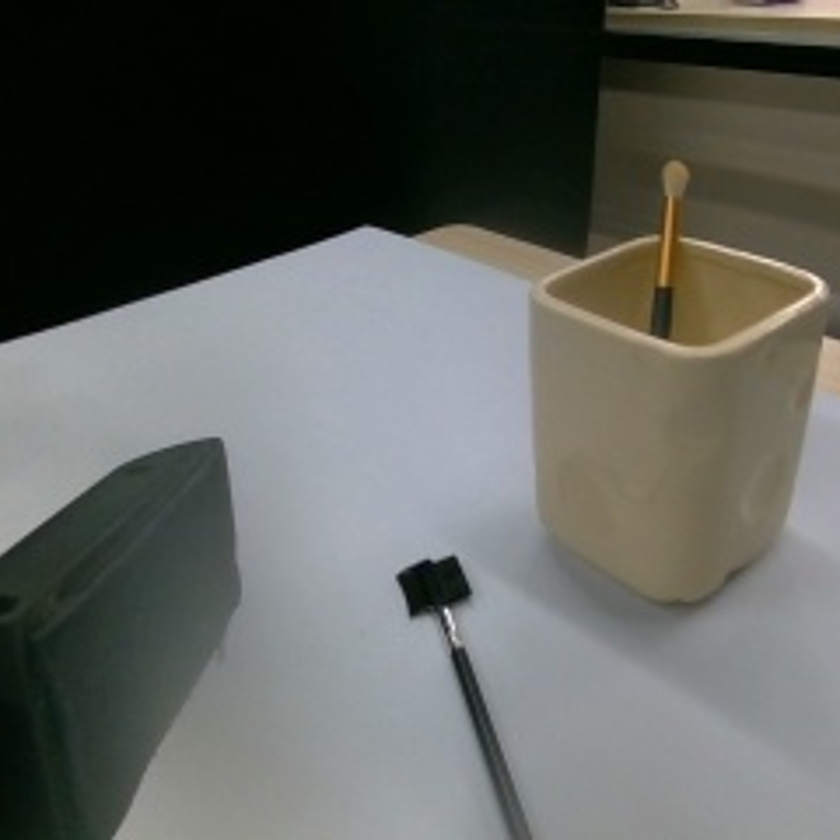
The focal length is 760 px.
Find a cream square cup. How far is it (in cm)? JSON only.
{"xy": [673, 414], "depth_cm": 23.1}
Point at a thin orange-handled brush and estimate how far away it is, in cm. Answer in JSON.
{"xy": [670, 236], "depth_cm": 29.4}
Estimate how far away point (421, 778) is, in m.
0.23
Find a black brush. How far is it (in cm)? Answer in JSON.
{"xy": [463, 673], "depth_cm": 25.8}
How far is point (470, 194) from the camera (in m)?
1.24
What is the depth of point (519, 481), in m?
0.35
